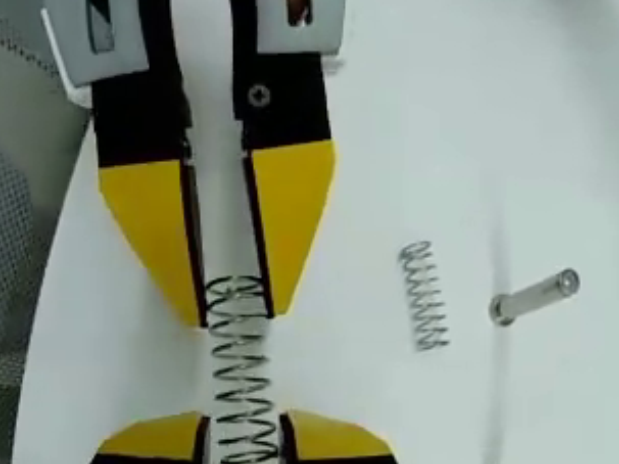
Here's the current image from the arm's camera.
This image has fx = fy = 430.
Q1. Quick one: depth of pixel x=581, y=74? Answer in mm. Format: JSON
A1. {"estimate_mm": 301}

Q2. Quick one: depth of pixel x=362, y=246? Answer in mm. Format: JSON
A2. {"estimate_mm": 213}

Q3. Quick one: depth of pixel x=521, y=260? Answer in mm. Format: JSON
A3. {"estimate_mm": 224}

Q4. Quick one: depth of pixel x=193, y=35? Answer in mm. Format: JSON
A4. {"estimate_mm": 252}

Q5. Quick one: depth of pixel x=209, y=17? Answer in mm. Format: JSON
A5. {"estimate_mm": 260}

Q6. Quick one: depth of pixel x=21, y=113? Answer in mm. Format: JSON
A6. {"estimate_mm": 223}

